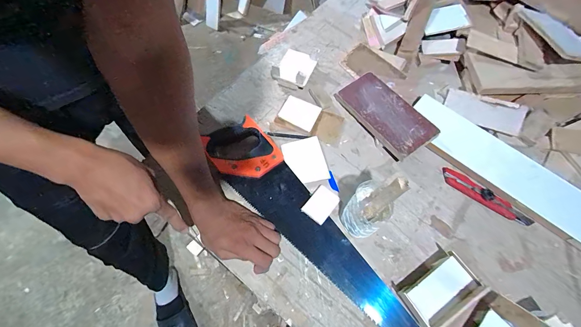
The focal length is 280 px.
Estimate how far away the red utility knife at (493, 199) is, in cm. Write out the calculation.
Opposite edges: (441, 171), (531, 224)
Physical span parallel to the image plane ≈ 19.0 cm
Span in pixels = √((531 − 441)² + (224 − 171)²) = 104 px
Distance from the camera = focal length × physical span / span in pixels = 280 × 19.0 / 104 = 51.2 cm
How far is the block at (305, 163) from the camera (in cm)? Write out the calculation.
Opposite edges: (299, 139), (311, 182)
Physical span parallel to the image plane ≈ 8.4 cm
Span in pixels = √((311 − 299)² + (182 − 139)²) = 45 px
Distance from the camera = focal length × physical span / span in pixels = 280 × 8.4 / 45 = 52.3 cm
